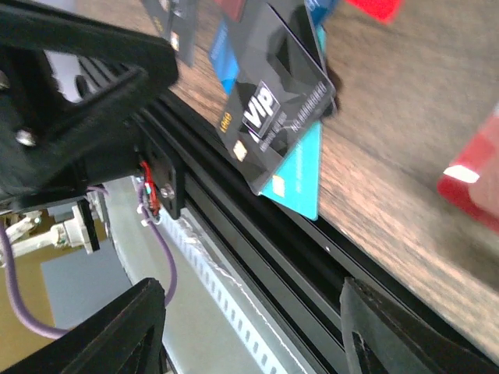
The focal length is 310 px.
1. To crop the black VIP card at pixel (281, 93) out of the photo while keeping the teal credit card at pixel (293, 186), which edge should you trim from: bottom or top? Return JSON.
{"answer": "top"}
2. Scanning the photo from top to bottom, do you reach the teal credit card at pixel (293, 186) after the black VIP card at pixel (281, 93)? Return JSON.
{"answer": "yes"}
